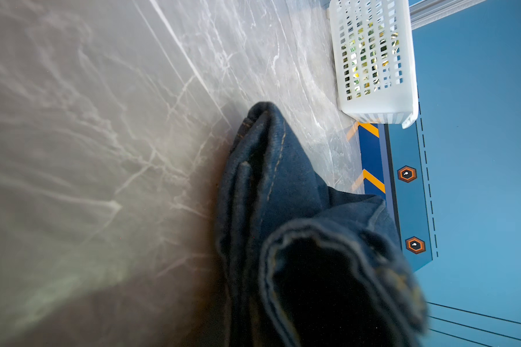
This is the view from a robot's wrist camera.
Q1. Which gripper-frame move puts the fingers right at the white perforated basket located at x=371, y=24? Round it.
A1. right by 21 centimeters; up by 14 centimeters; forward by 31 centimeters

